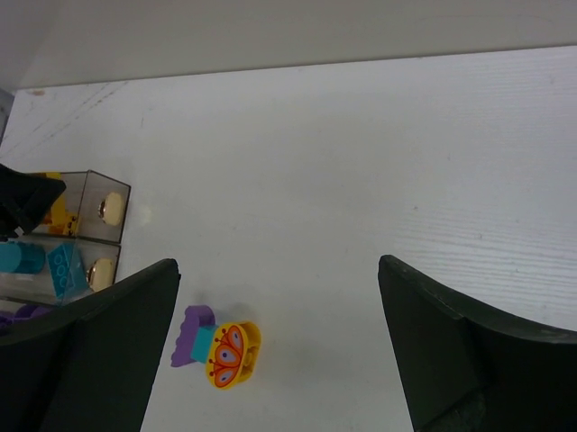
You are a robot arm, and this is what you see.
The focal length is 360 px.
Find the depth of the spot at pixel (211, 41).
Answer: About 0.399 m.
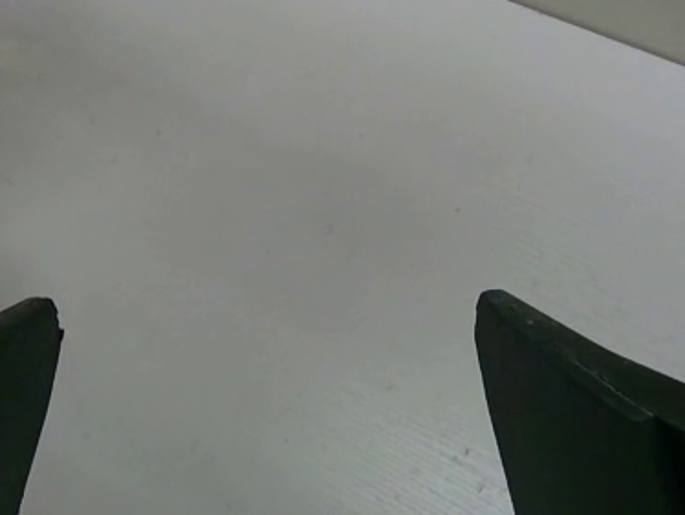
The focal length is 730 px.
Find the depth of the spot at pixel (125, 121).
Answer: About 0.457 m.
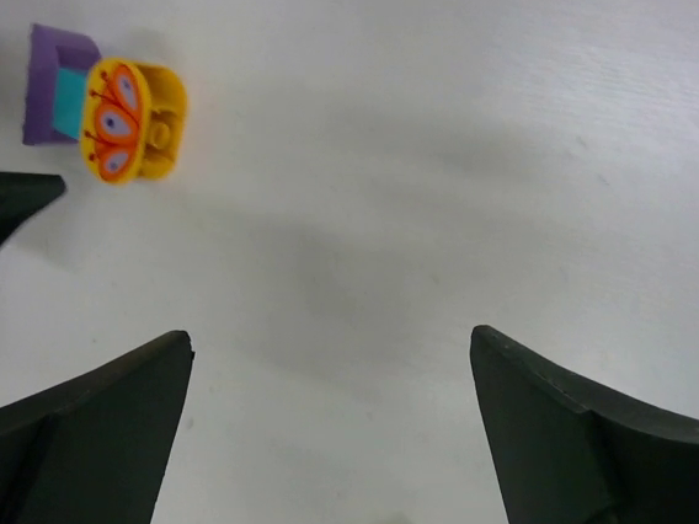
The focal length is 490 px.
Find the depth of the spot at pixel (249, 21).
Answer: About 0.240 m.
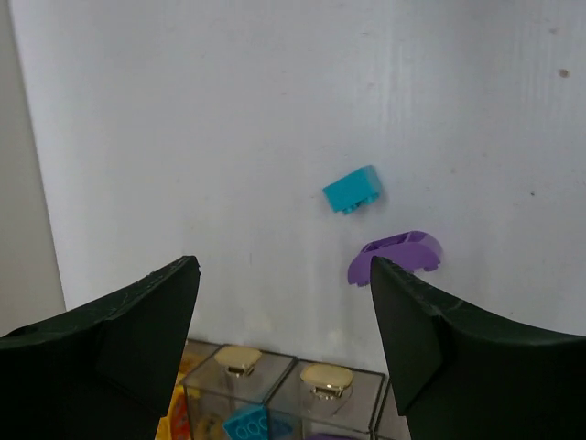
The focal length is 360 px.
Find the depth of the spot at pixel (515, 339).
Answer: About 0.062 m.
